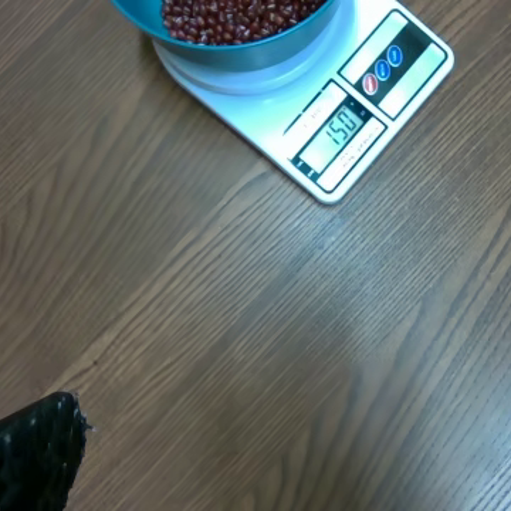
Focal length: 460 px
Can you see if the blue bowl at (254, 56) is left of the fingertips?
yes
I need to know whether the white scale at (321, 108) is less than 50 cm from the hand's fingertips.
yes
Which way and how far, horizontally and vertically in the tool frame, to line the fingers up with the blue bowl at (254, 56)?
3.3 cm to the left / 5.9 cm up
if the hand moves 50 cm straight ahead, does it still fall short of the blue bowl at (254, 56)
no
